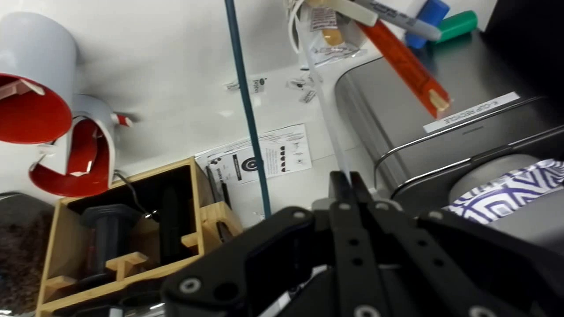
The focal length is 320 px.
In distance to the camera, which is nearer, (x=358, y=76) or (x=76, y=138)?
(x=76, y=138)

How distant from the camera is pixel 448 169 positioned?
37.9cm

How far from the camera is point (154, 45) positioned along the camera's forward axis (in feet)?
1.302

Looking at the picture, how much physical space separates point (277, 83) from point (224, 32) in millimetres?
118

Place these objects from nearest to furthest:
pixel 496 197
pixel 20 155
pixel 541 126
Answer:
pixel 496 197
pixel 541 126
pixel 20 155

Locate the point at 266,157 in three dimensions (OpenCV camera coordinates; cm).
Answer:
(-3.4, -0.4, 62.9)

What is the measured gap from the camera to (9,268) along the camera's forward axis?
0.490 metres

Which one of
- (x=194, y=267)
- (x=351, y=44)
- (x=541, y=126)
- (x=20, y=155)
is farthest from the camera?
(x=20, y=155)

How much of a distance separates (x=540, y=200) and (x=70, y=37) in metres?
0.537

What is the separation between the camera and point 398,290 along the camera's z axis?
87mm

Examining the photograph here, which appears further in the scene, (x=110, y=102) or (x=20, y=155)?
(x=20, y=155)

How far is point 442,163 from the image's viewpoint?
1.259 ft

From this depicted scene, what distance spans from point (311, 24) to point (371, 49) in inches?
8.53

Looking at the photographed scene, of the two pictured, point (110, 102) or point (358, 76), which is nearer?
point (110, 102)

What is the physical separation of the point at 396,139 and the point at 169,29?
0.312 meters

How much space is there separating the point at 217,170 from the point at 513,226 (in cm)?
45.5

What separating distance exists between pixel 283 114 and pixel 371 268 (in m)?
0.479

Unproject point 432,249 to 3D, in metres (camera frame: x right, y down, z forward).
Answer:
(0.043, 0.026, 0.094)

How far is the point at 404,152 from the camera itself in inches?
15.92

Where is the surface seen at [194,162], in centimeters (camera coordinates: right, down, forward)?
(-15.9, 0.5, 57.4)

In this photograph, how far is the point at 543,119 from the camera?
378mm

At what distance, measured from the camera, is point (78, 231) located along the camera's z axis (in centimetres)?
58.2

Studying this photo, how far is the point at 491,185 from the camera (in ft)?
1.166
